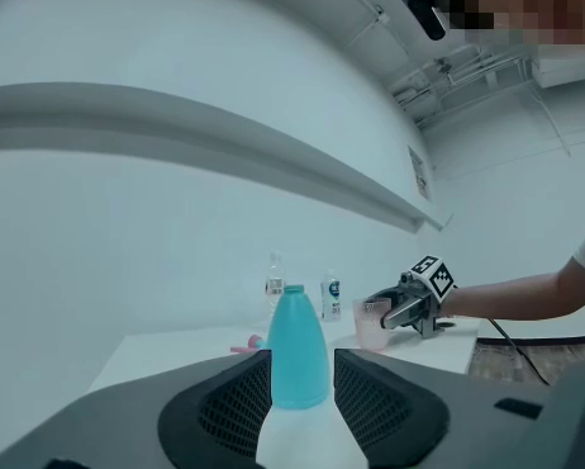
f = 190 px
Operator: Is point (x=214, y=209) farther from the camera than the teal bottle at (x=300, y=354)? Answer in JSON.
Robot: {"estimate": true}
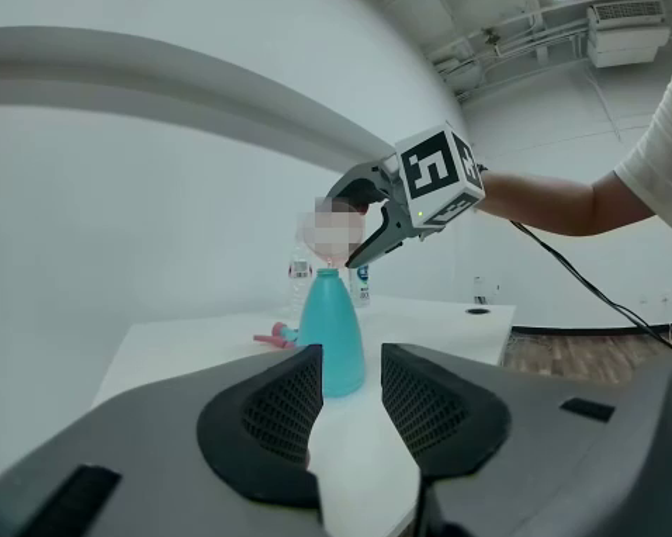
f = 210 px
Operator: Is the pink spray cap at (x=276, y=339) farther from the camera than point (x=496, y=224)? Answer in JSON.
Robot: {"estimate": false}
